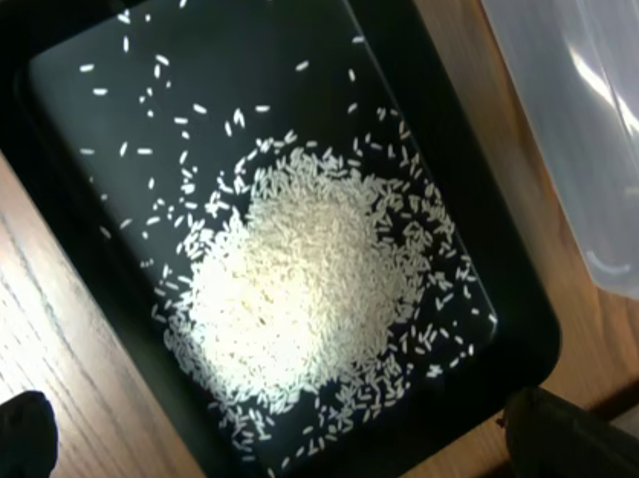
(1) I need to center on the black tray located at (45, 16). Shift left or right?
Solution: For the black tray, it's left.
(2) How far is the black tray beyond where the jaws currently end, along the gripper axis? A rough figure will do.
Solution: It's 6 in.
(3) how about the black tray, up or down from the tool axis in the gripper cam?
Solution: Go up.
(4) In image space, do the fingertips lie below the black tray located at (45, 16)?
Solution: Yes.
